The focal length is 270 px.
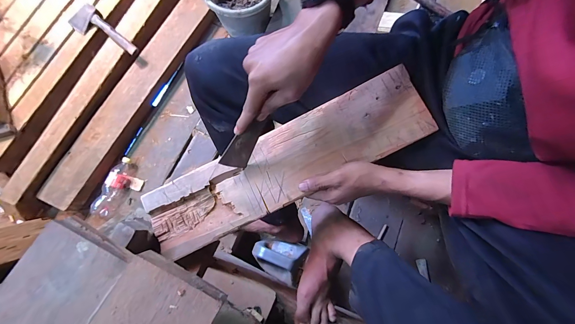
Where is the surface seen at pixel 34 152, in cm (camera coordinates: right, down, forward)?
(-81.7, -3.2, 88.1)

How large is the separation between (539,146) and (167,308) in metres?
0.45

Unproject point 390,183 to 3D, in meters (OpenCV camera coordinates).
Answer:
(0.147, 0.031, 0.390)

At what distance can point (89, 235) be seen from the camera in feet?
1.06

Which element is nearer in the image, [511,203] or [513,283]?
[513,283]

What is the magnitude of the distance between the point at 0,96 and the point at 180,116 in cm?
53.7

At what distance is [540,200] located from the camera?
0.32 m

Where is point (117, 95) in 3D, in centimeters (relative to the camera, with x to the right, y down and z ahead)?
(-61.8, -24.2, 99.4)

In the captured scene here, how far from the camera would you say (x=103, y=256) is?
312mm

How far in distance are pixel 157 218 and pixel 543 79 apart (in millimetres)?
535

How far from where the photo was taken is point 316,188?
1.357ft

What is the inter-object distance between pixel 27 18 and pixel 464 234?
57.46 inches

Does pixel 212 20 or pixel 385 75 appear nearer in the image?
pixel 385 75

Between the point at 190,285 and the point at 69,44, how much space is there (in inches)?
43.76

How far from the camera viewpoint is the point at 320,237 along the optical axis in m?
0.50

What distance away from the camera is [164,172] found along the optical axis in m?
1.01

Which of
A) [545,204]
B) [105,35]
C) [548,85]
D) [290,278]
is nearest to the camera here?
[548,85]

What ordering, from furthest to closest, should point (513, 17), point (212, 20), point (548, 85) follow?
point (212, 20), point (513, 17), point (548, 85)

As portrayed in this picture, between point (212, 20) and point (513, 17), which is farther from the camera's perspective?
point (212, 20)

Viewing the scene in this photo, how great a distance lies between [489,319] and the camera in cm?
28.5

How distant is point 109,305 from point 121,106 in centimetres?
87.8

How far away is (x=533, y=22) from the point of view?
0.30 metres

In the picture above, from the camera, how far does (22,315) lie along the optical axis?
29.2cm
